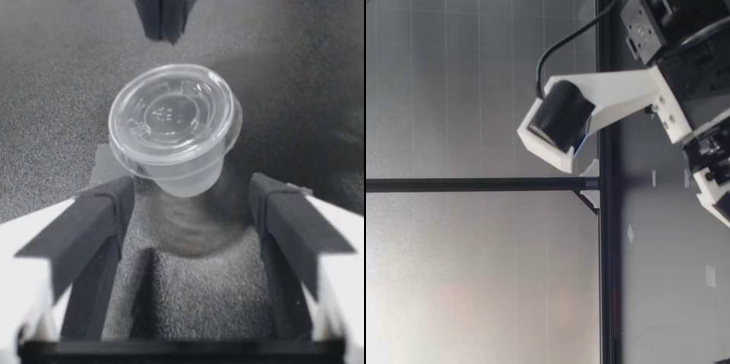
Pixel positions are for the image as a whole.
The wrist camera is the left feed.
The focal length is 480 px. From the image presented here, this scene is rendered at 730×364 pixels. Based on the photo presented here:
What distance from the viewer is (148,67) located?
21.8cm

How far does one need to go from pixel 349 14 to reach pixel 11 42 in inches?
6.52

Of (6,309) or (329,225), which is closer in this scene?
(6,309)

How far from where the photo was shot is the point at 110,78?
0.718 ft

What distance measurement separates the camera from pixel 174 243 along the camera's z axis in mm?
165

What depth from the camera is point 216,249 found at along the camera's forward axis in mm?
161

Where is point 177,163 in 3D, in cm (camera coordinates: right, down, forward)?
(-0.1, -0.5, 13.7)

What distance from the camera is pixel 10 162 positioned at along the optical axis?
0.658 feet

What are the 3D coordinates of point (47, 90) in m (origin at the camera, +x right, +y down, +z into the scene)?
(-0.062, -0.042, 0.222)

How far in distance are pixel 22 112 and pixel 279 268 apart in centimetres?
15.4

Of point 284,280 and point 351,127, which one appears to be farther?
point 351,127

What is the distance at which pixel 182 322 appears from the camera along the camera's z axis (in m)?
0.15

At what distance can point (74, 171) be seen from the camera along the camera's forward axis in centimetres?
19.1

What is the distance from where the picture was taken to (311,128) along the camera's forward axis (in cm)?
18.3

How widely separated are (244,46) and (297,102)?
0.04 metres

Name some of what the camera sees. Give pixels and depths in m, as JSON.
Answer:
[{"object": "cup", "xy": [172, 122], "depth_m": 0.144}]

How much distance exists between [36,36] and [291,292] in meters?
0.20

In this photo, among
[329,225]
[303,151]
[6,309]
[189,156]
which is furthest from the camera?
[303,151]
